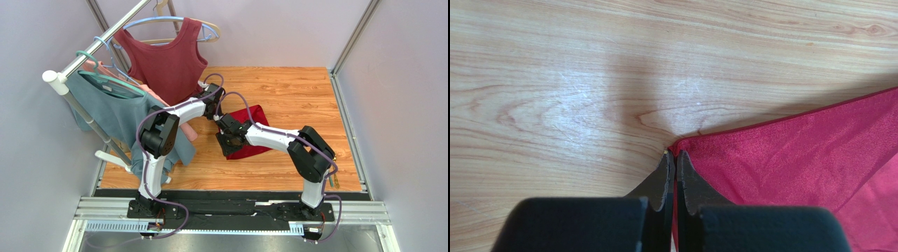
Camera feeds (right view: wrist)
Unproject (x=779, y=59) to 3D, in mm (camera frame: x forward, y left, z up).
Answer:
(146, -67, 45)

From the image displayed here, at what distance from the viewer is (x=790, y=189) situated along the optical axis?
18.5cm

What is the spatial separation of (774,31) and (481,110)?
0.574 feet

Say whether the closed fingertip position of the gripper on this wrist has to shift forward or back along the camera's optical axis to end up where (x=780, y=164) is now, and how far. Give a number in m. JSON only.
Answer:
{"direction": "forward", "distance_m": 0.025}

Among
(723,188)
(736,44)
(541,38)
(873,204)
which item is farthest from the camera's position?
(873,204)

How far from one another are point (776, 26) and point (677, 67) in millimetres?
66

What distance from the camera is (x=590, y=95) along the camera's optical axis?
131mm

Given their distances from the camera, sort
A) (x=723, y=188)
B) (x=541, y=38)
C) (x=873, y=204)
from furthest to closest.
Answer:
(x=873, y=204)
(x=723, y=188)
(x=541, y=38)

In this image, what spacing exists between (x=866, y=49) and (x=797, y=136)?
0.076 m

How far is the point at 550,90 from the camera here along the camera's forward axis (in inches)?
4.95

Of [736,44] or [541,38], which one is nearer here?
[541,38]

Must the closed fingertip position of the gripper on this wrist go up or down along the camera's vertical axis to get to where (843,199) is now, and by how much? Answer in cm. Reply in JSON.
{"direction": "down", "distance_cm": 4.6}

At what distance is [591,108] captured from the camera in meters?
0.134

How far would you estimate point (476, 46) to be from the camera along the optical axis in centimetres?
11.2

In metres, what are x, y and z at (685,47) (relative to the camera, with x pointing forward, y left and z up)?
(0.133, -0.005, 0.047)

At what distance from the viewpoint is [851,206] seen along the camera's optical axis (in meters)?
0.207

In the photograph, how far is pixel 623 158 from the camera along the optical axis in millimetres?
148

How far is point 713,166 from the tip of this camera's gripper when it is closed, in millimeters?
32

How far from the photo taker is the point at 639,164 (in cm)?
15.2

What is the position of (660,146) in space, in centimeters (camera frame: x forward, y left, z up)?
(15.1, 1.1, -1.2)

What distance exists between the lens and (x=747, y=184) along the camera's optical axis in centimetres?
17.5

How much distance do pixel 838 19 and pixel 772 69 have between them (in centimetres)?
5.2

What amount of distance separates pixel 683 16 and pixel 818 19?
3.45 inches

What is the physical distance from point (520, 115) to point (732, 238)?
13.8cm

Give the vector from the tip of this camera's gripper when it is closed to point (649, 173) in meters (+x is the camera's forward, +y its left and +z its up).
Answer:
(0.006, 0.018, -0.012)

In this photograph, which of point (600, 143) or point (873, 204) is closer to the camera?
point (600, 143)
